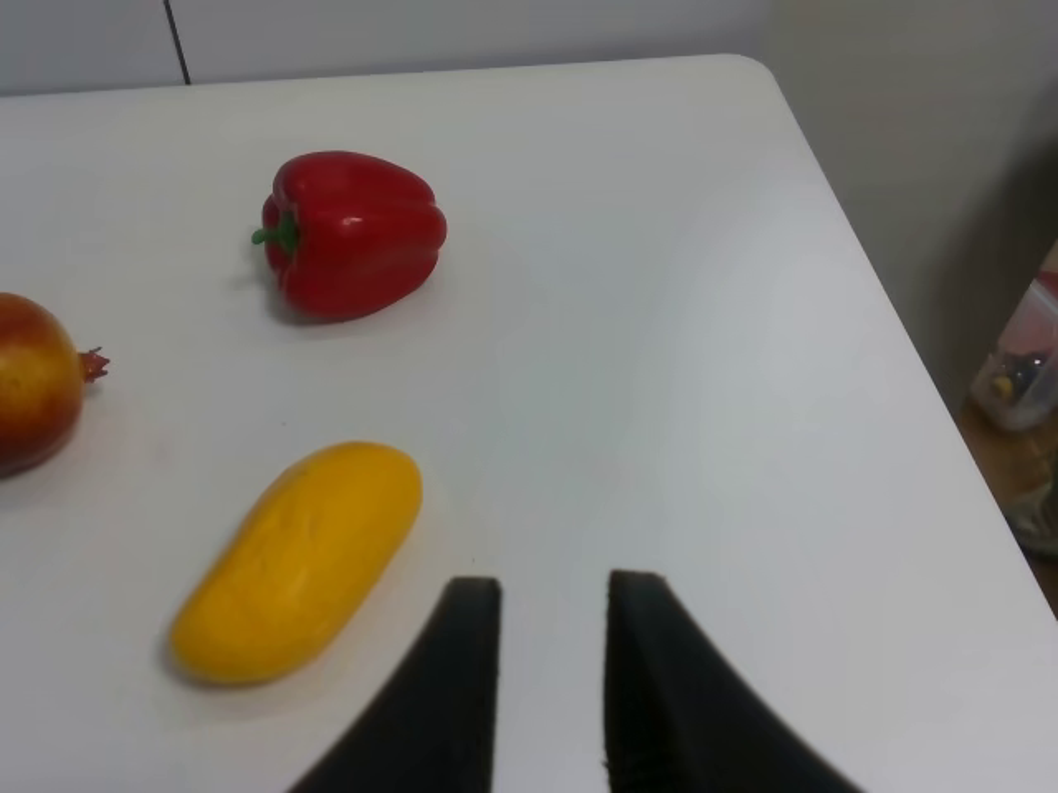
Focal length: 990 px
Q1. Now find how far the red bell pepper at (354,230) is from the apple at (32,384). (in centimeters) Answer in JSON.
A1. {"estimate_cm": 15.8}

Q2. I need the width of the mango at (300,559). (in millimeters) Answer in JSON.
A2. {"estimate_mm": 57}

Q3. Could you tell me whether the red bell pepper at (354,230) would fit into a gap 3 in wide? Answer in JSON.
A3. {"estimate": false}

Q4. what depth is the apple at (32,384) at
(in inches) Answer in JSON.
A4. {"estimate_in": 16.9}

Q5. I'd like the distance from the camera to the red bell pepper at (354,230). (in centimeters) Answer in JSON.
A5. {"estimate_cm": 48.5}

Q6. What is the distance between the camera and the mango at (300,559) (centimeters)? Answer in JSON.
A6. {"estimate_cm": 38.4}

